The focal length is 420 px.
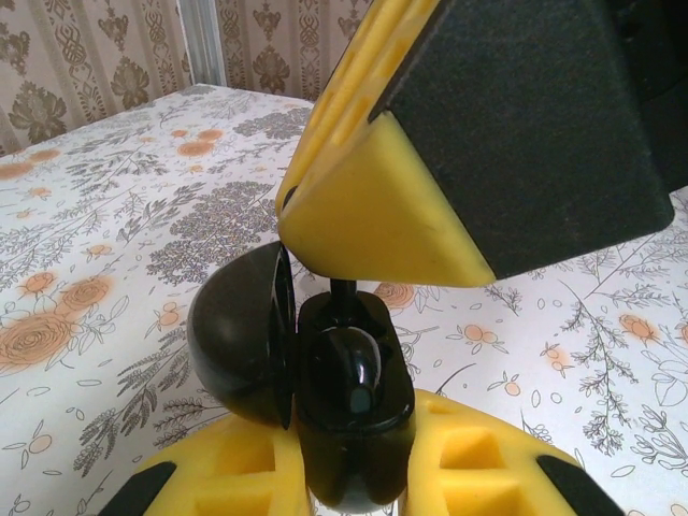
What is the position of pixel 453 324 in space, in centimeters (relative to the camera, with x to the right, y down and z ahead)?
(6.7, 4.1, 26.5)

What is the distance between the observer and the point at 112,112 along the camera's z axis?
0.576 metres

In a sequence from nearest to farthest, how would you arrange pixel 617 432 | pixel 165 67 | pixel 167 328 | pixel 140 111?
1. pixel 617 432
2. pixel 167 328
3. pixel 140 111
4. pixel 165 67

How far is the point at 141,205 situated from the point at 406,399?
14.43 inches

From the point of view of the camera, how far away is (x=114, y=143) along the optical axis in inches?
18.93

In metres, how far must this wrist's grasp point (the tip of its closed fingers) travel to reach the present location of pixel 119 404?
0.175

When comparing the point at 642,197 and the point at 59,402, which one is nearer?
the point at 642,197

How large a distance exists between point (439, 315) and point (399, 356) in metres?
0.197

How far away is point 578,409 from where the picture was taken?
0.218 metres

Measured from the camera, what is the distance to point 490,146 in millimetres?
60

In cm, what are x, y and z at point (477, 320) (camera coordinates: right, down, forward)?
(8.3, 4.0, 26.8)

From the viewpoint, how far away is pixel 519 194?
2.53 inches

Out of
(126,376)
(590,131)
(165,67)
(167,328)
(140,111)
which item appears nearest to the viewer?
(590,131)

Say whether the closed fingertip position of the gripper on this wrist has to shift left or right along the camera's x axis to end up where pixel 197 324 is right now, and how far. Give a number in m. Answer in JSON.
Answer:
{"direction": "left", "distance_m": 0.026}

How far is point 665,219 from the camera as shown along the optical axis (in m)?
0.070

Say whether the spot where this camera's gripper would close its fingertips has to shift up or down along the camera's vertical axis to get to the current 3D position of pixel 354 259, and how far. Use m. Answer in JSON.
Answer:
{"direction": "up", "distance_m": 0.034}

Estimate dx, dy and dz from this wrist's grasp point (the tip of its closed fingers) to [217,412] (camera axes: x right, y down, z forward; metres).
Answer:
(-0.068, 0.044, 0.119)

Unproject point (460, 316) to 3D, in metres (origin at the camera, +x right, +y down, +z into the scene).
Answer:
(0.073, 0.037, 0.270)

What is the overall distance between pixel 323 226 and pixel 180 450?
4.5cm

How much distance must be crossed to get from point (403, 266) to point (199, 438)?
0.046 m

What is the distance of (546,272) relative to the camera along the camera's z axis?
1.010 feet

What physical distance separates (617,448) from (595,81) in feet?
0.684

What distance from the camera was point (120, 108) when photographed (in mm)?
586

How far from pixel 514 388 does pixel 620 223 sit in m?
0.182

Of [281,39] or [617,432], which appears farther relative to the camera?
[281,39]

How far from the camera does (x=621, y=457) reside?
7.78 inches

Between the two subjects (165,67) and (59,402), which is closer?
(59,402)
